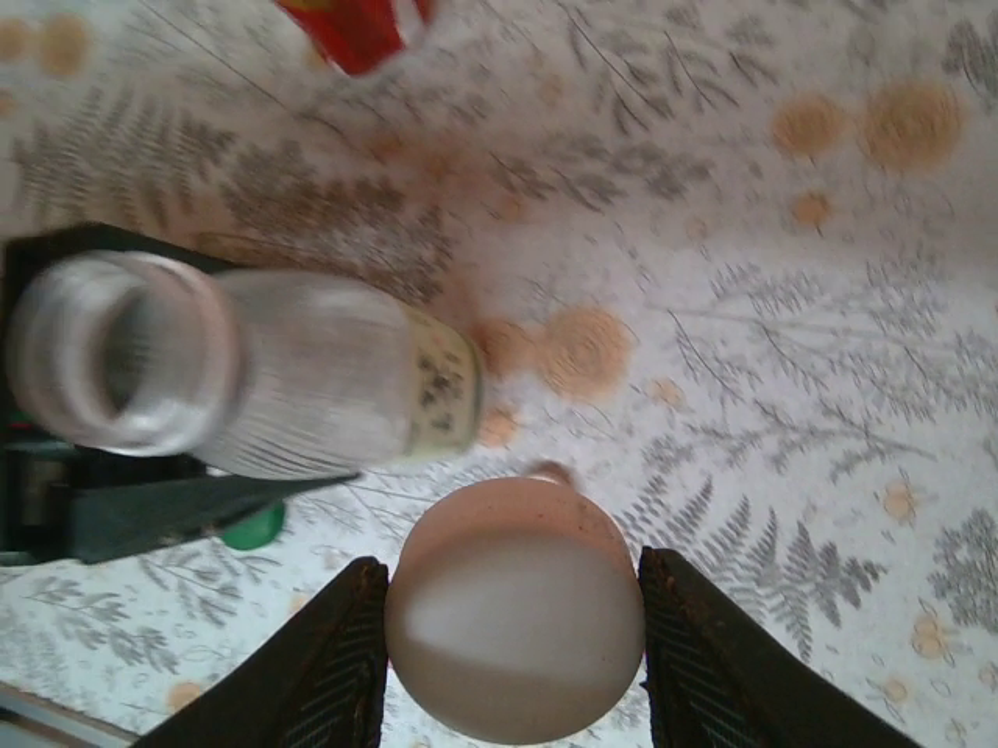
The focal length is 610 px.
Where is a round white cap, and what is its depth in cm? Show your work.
Pixel: (515, 599)
Edge pixels: (389, 652), (635, 573)
Span in the image = sqrt((635 - 389)^2 + (652 - 573)^2) = 258 px
Real span: about 3.9 cm
Depth = focal length * real span / span in the image = 610 * 3.9 / 258 = 9.2 cm
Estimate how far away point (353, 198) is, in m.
0.32
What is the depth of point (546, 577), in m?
0.09
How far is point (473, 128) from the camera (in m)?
0.30
